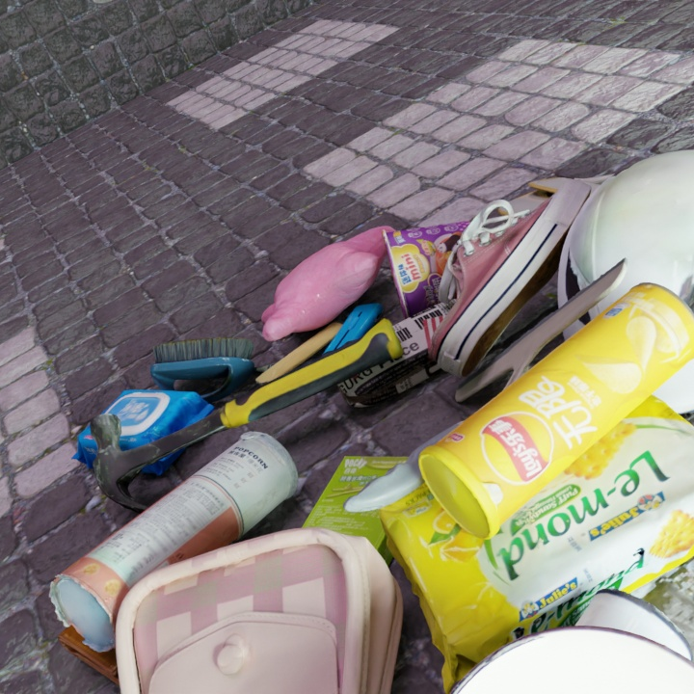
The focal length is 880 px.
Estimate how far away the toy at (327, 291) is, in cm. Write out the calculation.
Opposite edges: (262, 337), (394, 228)
Real span across the view ≈ 20.0 cm
Span in pixels = √((394 − 262)² + (337 − 228)²) = 171 px
Distance = focal length × real span / span in pixels = 880 × 20.0 / 171 = 102.9 cm
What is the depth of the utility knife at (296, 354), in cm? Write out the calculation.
Opposite edges: (259, 384), (342, 324)
Real span across the view ≈ 11.2 cm
Span in pixels = √((342 − 259)² + (384 − 324)²) = 102 px
Distance = focal length × real span / span in pixels = 880 × 11.2 / 102 = 96.6 cm
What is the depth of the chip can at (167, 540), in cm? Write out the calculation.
Opposite edges: (66, 626), (281, 444)
Real span across the view ≈ 23.0 cm
Span in pixels = √((281 − 66)² + (626 − 444)²) = 282 px
Distance = focal length × real span / span in pixels = 880 × 23.0 / 282 = 71.8 cm
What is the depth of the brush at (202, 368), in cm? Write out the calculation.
Opposite edges: (151, 375), (256, 367)
Real span across the view ≈ 12.0 cm
Span in pixels = √((256 − 151)² + (375 − 367)²) = 105 px
Distance = focal length × real span / span in pixels = 880 × 12.0 / 105 = 100.6 cm
